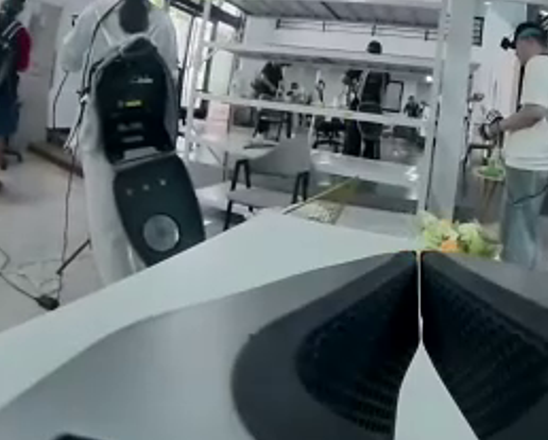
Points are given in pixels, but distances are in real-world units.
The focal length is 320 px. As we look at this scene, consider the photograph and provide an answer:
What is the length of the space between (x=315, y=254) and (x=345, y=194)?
3.299 ft

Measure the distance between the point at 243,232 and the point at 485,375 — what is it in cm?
73.4

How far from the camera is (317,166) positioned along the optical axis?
7.593 feet

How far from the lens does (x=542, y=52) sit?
3.537ft

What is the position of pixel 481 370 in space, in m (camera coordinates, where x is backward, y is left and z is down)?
(-0.084, -0.054, 0.049)

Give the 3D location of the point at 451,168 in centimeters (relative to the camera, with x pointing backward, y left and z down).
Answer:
(-227.1, -136.3, -34.0)

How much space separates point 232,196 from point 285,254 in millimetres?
1543

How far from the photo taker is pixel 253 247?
2.409 ft

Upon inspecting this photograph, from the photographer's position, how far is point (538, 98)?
3.527 ft

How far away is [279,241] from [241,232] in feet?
0.313

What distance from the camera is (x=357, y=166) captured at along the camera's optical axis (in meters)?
2.438

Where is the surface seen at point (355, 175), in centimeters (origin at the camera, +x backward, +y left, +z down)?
(-217.2, -53.9, -28.8)

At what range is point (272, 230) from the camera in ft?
2.702

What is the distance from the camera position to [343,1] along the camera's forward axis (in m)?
1.920

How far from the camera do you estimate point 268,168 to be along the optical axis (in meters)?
2.287

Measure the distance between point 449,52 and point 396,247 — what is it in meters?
2.118

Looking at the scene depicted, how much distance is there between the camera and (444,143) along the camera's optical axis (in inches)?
87.91
